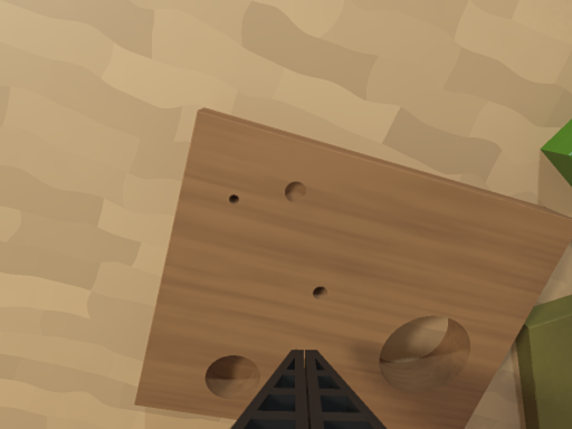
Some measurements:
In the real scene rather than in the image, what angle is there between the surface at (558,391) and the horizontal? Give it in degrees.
about 0°
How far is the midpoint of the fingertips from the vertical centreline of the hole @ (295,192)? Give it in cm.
about 6.1 centimeters
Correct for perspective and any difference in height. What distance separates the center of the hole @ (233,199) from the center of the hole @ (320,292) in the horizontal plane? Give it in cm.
about 6.1 centimeters
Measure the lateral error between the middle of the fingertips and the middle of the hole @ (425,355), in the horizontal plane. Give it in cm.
about 7.5 centimeters
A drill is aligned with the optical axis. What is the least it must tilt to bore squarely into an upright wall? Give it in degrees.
about 70°
